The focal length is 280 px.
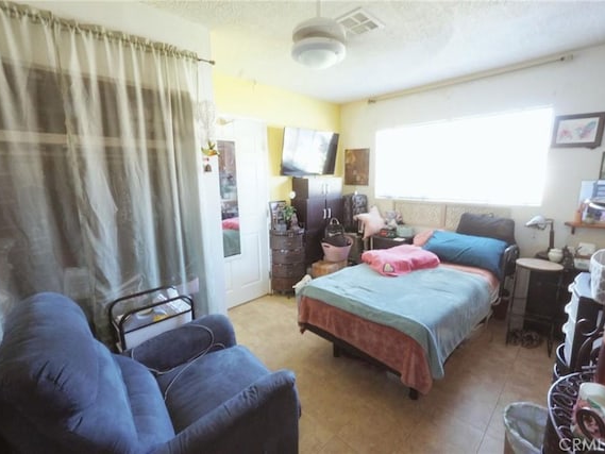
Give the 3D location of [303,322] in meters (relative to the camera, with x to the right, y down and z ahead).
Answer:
(0.01, 0.80, 2.36)

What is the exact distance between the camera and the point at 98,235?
172cm

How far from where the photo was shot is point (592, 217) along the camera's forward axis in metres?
2.56

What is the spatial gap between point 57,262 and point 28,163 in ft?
1.86

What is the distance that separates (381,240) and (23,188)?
11.0ft

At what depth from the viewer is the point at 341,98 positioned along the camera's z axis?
4.05m

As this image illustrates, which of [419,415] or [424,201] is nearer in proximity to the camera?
[419,415]

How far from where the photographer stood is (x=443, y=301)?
2017 mm

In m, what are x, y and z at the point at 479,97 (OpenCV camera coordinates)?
(1.96, -1.44, 3.16)

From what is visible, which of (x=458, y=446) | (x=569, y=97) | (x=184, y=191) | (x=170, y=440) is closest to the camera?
(x=170, y=440)

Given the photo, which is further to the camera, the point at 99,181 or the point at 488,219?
the point at 488,219

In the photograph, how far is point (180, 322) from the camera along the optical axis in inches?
77.1

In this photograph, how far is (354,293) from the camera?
2.16 m

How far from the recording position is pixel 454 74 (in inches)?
124

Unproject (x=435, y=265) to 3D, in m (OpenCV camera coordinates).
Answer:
(1.30, 0.37, 2.78)

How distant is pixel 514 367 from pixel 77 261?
3204mm

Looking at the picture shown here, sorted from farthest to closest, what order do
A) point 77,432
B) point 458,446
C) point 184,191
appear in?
point 184,191
point 458,446
point 77,432

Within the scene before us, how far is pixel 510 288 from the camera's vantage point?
3.04m

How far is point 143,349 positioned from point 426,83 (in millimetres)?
3867

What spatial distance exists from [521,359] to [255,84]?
3753 millimetres

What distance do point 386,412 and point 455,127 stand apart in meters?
3.15

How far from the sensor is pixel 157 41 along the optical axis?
1911 millimetres

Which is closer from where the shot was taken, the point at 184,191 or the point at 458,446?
the point at 458,446
